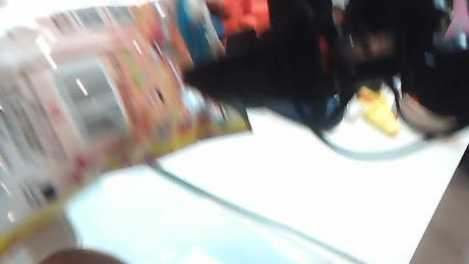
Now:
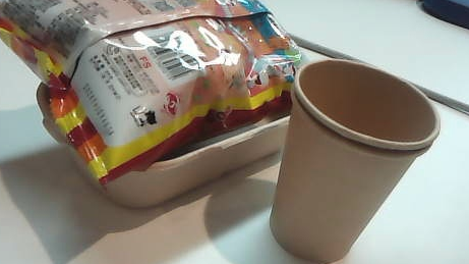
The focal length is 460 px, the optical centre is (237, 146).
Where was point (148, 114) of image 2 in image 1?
moved
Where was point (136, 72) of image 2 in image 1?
moved
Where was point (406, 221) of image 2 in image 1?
out of view
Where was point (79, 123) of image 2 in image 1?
moved
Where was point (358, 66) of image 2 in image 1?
[88, 252]
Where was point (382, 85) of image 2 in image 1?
out of view
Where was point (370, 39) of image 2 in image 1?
hidden
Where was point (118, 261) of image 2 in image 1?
out of view
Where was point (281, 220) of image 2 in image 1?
out of view
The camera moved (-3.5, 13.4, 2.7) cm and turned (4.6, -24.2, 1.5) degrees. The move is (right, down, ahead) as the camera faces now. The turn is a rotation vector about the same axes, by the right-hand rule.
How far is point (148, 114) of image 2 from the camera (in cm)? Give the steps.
Same point in image 1: it moved, so can't triangulate
Depth ≈ 22.2 cm
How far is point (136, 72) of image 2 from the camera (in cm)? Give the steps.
Same point in image 1: it moved, so can't triangulate
Depth ≈ 22.8 cm
